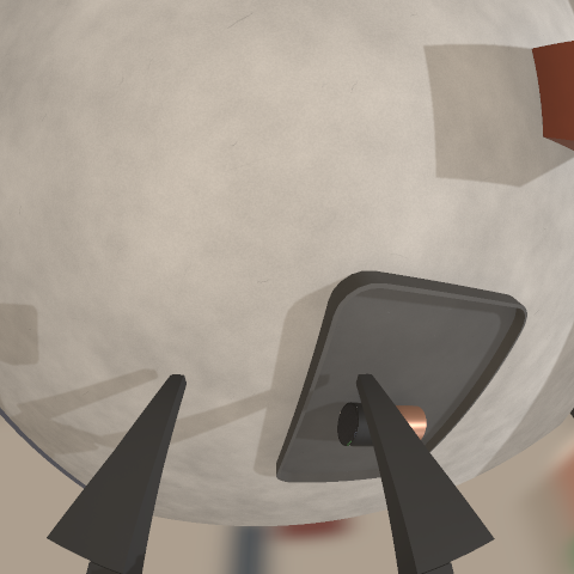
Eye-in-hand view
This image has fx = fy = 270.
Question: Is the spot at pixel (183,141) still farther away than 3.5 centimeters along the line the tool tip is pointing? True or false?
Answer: false

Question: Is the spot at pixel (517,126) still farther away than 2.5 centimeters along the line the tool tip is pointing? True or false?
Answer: false

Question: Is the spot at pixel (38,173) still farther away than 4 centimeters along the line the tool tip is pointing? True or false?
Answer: false

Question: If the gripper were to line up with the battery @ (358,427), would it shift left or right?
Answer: right

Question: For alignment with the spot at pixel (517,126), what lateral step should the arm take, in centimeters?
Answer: right 11.8

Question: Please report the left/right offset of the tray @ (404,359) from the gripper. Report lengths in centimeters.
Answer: right 7.2

